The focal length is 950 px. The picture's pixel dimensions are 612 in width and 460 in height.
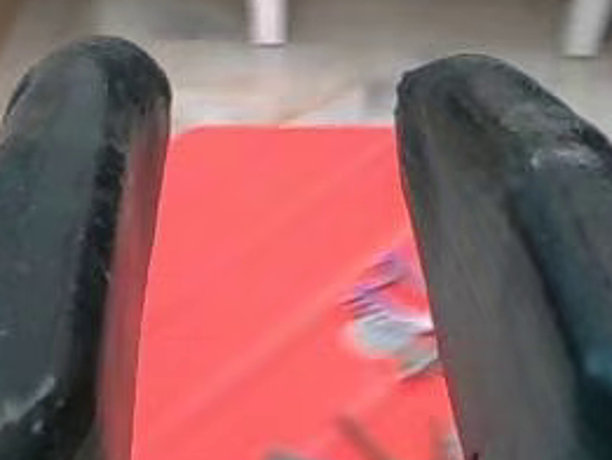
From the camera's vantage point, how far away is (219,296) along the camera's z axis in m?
0.42

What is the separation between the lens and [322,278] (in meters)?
0.43

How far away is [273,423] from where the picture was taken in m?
0.38

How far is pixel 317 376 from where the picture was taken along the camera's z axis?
0.39 meters

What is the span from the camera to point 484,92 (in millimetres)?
83

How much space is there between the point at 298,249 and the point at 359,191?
48mm

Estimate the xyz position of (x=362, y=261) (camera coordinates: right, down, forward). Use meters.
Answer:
(0.024, 0.013, 0.435)

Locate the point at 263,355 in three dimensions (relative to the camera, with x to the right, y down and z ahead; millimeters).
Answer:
(-18, 51, 400)

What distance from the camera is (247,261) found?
1.427 ft

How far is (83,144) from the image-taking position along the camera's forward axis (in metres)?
0.07

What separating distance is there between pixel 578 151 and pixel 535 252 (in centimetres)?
1.1

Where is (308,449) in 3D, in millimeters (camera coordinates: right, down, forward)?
(0, 82, 369)

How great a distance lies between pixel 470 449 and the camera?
0.09m

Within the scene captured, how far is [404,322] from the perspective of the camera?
0.41 meters
